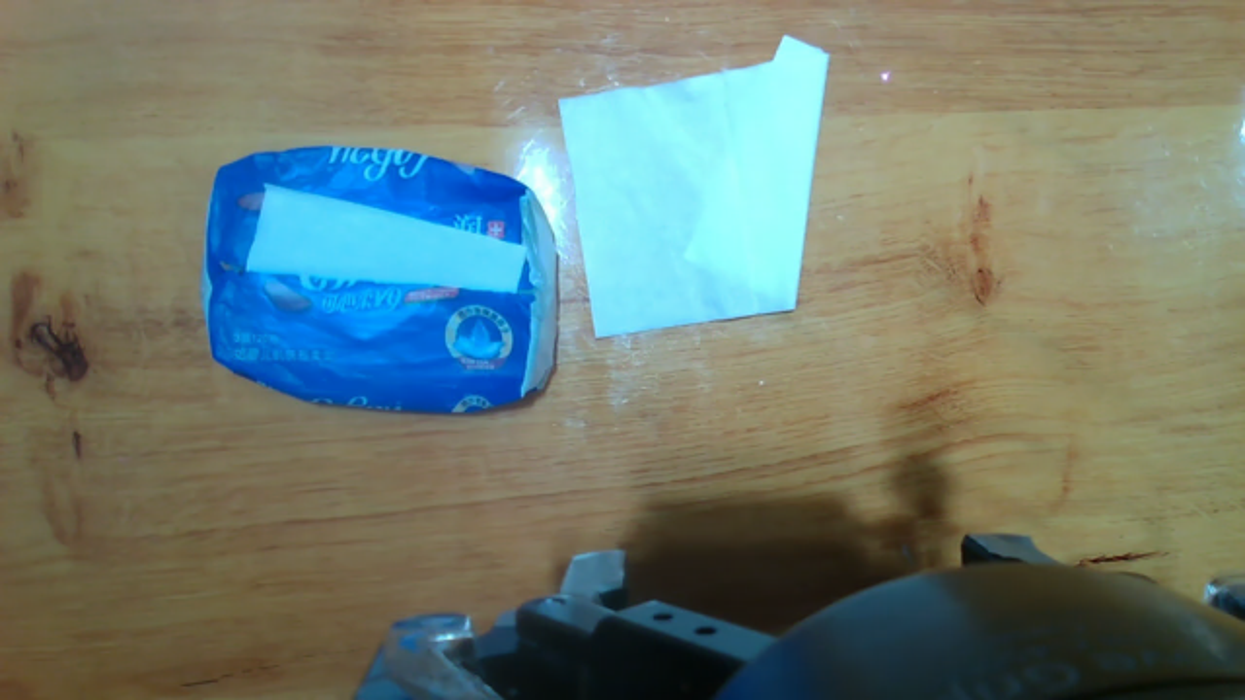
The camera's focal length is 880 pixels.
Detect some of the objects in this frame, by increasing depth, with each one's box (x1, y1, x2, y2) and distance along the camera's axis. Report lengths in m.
blue tissue pack: [202, 146, 556, 412], 0.386 m
white paper tissue: [560, 37, 829, 336], 0.423 m

